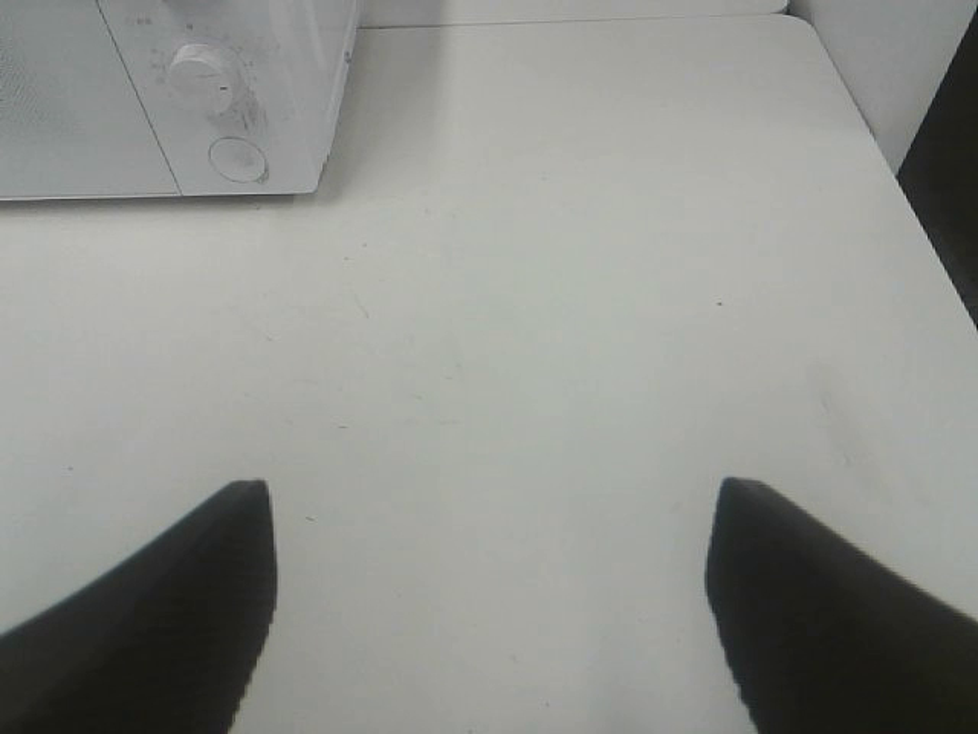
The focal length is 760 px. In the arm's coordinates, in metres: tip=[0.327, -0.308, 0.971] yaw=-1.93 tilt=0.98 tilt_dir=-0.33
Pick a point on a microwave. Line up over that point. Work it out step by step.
Microwave: pixel (133, 98)
Spot straight below the gripper: below the image
Error right in the image ≈ -0.214 m
Error up in the image ≈ 0.343 m
Image right, in the arm's axes = (cos(yaw), sin(yaw)) = (cos(-1.93), sin(-1.93)) = (-0.352, -0.936)
Image up, in the arm's axes = (-sin(yaw), cos(yaw)) = (0.936, -0.352)
Move = error right × image right + error up × image up = -0.214 × (-0.352, -0.936) + 0.343 × (0.936, -0.352) = (0.396, 0.080) m
Target = tip + move = (0.327, -0.308) + (0.396, 0.080) = (0.723, -0.228) m
Length of the move = √(0.396² + 0.080²) = 0.404 m
Lined up before the move (within 0.02 m)? 0.404 ≥ 0.02, so no
